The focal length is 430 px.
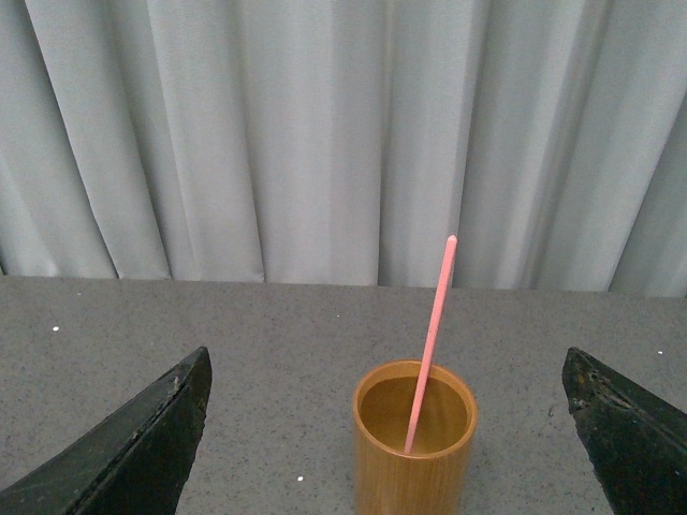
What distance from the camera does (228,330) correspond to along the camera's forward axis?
546 millimetres

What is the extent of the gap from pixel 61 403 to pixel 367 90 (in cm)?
48.3

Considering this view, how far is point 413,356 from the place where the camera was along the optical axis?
508 millimetres

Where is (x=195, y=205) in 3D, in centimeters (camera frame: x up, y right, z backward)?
(7.7, -20.0, -57.5)

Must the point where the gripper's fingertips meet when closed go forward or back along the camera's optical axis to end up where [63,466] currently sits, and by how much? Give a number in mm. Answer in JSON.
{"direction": "back", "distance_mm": 37}

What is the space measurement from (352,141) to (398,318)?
237mm

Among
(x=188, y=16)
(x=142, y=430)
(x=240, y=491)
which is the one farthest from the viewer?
(x=188, y=16)

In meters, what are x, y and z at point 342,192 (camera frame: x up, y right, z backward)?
(0.092, -0.001, -0.563)

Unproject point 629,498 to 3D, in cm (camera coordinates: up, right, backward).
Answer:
(-4.4, 5.4, -8.0)

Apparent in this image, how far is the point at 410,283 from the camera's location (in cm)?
66.3

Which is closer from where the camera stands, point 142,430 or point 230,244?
point 142,430

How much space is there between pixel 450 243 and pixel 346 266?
0.328 m

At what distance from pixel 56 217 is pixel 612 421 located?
697 millimetres

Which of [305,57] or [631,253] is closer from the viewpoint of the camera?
[305,57]

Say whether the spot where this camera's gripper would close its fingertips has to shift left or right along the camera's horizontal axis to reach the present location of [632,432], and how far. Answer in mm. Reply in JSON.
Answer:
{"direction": "right", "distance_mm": 46}

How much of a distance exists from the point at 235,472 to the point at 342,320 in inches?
9.33

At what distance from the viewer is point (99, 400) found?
449 millimetres

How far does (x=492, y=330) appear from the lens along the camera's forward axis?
0.549m

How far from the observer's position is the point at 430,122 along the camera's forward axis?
0.529m

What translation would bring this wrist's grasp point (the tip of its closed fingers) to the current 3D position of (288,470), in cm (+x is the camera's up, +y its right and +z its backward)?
(-16.4, -5.8, -28.1)

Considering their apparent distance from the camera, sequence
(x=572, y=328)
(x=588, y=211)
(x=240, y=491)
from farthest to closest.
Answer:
1. (x=588, y=211)
2. (x=572, y=328)
3. (x=240, y=491)

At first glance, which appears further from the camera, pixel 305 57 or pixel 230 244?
pixel 230 244

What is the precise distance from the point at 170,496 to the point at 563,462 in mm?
409

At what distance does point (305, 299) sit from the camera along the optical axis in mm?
605

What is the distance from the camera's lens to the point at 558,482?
371mm

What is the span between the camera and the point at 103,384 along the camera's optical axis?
46.8 cm

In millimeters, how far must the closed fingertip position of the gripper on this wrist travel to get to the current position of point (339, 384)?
385
